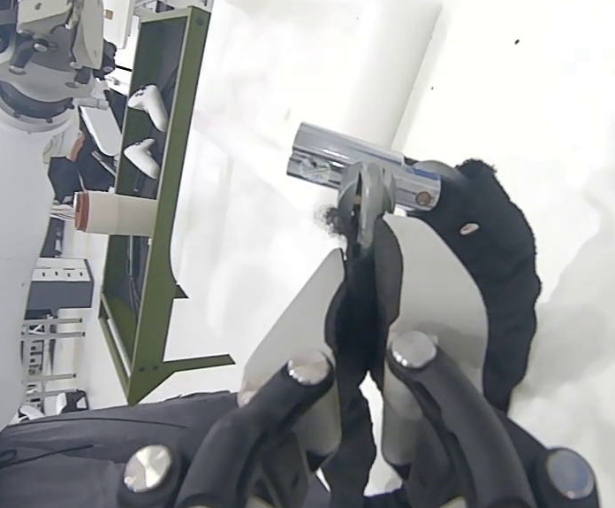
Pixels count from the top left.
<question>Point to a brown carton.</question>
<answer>I'd need a view that shows the brown carton, and this one doesn't.</answer>
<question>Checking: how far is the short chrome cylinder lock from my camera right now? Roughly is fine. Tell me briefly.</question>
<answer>Estimated at 14 cm.</answer>
